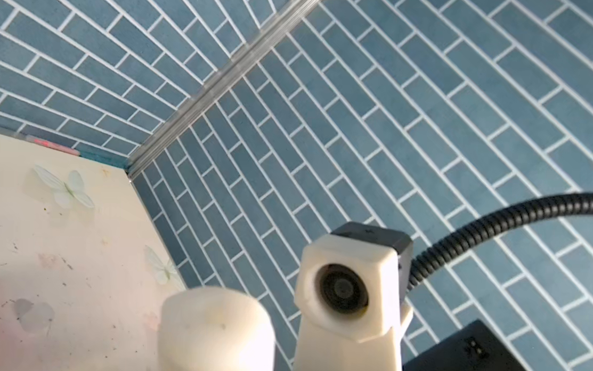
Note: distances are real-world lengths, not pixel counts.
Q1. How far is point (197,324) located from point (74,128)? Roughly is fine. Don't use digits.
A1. Sixty-nine centimetres.

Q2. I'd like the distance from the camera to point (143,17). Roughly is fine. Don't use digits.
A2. Fifty-four centimetres.

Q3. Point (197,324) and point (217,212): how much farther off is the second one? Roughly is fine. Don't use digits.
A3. Seventy-one centimetres.

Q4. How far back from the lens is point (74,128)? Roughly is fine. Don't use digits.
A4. Sixty-one centimetres.

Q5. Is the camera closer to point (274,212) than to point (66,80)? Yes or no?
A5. No.

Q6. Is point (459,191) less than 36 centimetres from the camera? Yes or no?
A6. No.

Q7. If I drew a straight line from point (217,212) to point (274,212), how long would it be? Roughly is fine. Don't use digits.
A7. Thirteen centimetres.

